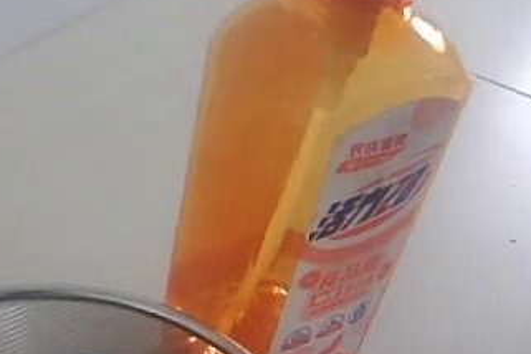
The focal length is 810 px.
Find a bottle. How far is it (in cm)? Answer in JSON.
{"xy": [334, 95], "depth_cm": 27.4}
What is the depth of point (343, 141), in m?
0.279
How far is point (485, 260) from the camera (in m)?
0.517
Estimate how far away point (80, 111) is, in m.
0.578
